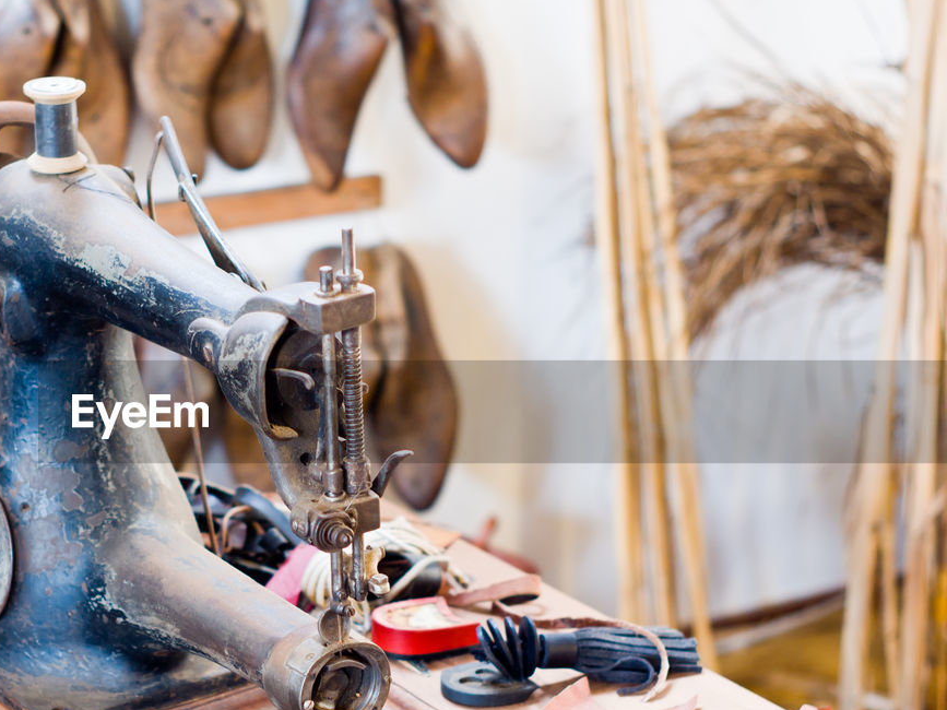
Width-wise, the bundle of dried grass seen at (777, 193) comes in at 21 cm.
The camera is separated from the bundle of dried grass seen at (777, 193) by 205 cm.
